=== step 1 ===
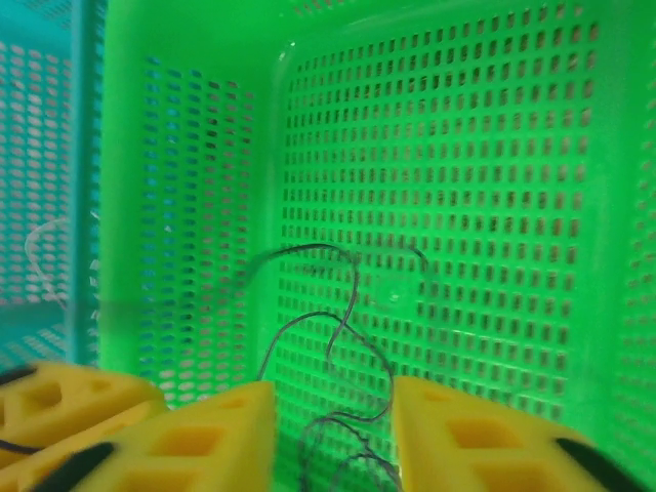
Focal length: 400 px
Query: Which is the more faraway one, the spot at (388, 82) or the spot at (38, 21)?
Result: The spot at (38, 21).
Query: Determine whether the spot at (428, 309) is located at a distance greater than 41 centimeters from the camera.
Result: No.
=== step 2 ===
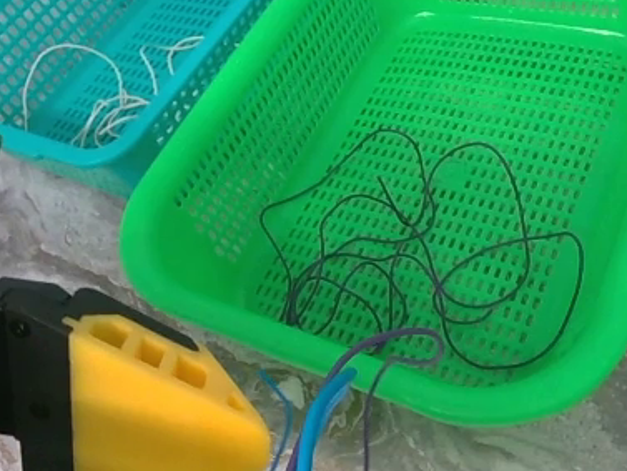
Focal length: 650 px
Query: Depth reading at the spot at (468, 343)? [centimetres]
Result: 36.9 centimeters.
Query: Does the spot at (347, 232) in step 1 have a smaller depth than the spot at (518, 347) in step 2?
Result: Yes.
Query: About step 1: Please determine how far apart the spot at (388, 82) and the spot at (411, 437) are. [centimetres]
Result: 18.9 centimeters.
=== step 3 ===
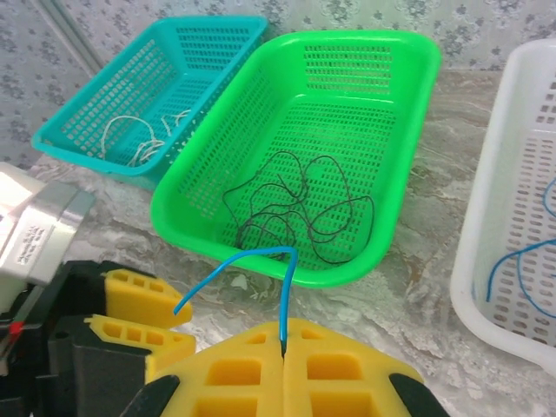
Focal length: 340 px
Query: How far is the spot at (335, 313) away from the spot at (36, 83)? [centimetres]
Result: 76.9 centimeters.
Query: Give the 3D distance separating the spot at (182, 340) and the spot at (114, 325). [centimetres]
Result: 3.9 centimeters.
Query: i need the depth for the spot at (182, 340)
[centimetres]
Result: 19.9 centimeters.
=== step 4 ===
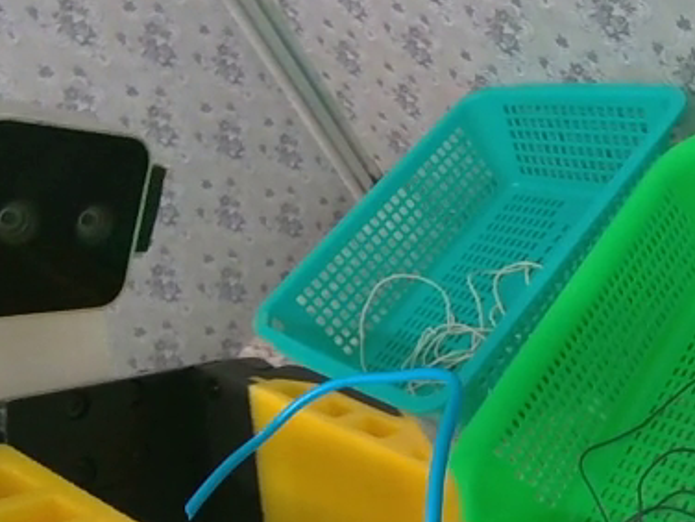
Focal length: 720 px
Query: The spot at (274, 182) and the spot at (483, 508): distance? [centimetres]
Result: 59.5 centimeters.
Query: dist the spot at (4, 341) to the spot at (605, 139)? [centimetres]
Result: 58.8 centimeters.
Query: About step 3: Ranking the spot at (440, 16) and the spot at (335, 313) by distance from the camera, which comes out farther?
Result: The spot at (440, 16).
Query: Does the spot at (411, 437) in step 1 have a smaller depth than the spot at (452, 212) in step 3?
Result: Yes.
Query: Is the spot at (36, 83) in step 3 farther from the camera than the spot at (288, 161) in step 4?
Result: No.
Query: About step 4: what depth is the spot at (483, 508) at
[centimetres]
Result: 40.9 centimeters.
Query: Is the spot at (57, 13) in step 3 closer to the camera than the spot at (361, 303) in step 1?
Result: No.
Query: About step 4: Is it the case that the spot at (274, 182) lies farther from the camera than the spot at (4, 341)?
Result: Yes.
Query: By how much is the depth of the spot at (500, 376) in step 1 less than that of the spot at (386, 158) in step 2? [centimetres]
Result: 27.4 centimeters.
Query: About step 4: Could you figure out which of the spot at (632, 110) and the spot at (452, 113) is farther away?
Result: The spot at (452, 113).
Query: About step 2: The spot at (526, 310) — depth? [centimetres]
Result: 37.1 centimeters.
